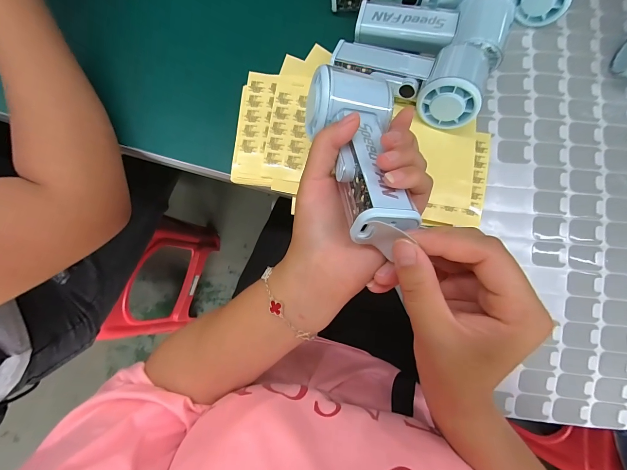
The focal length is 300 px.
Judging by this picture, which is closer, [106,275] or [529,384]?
[529,384]

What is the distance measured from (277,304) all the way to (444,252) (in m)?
0.108

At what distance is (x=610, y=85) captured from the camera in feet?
1.065

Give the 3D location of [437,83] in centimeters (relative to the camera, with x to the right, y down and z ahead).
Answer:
(11.5, -14.0, 27.4)

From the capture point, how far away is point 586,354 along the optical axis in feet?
0.974

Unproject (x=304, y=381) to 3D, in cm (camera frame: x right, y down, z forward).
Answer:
(-1.1, 16.8, 33.9)

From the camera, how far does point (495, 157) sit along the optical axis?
314 mm

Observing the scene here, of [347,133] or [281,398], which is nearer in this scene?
[347,133]

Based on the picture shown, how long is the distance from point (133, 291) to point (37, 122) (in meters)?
0.895

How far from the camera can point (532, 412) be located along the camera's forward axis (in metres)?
0.306

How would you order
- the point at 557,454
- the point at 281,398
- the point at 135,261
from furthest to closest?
the point at 557,454, the point at 135,261, the point at 281,398

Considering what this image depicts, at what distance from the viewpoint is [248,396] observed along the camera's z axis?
0.754ft

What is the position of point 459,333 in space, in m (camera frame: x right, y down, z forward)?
(0.076, 0.051, 0.154)

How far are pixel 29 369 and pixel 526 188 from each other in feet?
2.243

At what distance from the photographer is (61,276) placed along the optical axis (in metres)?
0.436

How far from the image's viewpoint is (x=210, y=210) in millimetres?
1048

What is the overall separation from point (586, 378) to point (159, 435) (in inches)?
15.67

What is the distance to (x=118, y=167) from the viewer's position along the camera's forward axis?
310 millimetres

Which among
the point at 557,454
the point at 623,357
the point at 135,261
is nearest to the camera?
the point at 623,357

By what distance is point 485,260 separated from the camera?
14.8 cm

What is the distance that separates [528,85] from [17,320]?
681 mm

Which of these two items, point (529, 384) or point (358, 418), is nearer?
point (358, 418)

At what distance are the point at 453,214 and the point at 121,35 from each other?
1.416 feet
